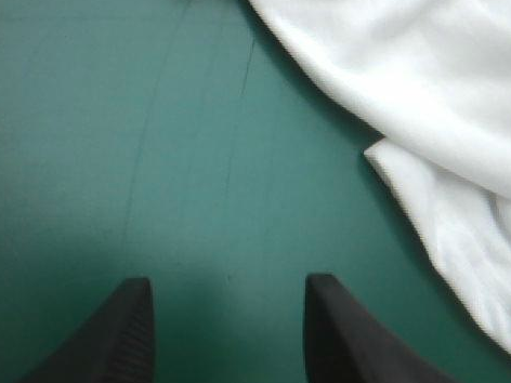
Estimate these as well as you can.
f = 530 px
Please estimate how far the T-shirt at pixel (446, 80) lies ahead of the gripper tips along its pointing axis. Report lengths in mm. Roughly is fine. -> 109 mm.
The T-shirt at pixel (446, 80): left or right of the hand? -> Right.
